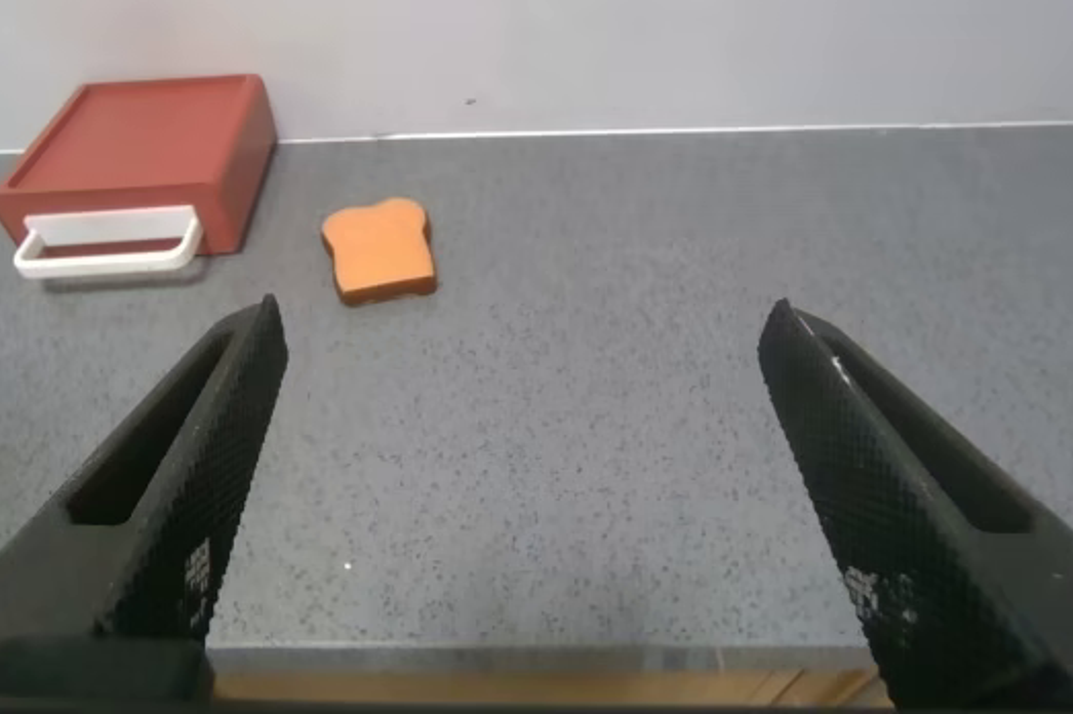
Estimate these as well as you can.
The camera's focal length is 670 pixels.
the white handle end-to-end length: 156 millimeters
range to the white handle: 577 millimeters
